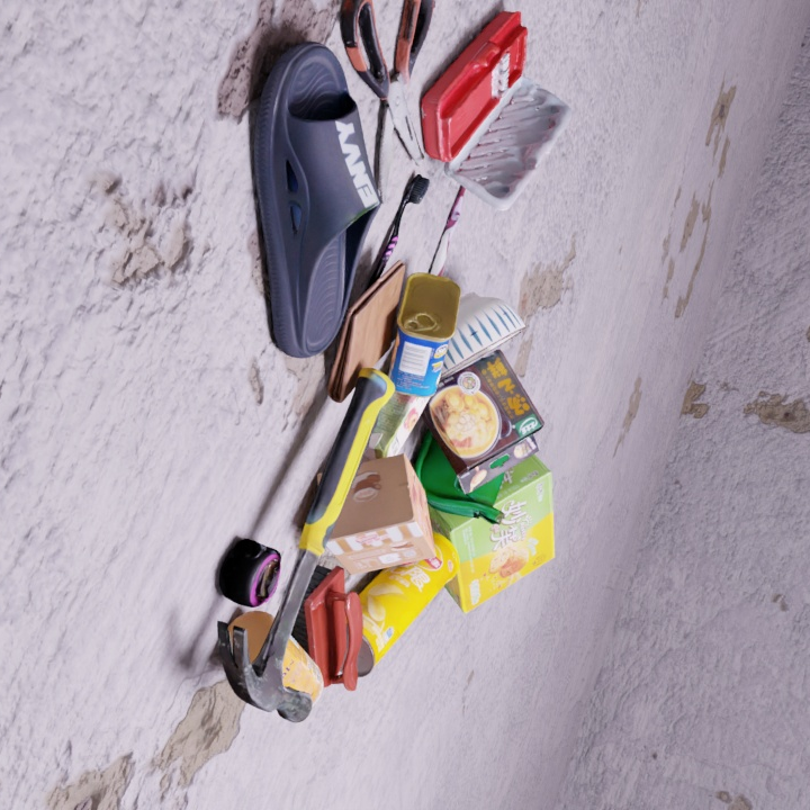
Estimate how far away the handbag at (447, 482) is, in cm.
124.1
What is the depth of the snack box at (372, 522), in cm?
103.0
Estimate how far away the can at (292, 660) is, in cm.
98.8
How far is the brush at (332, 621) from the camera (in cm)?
107.1
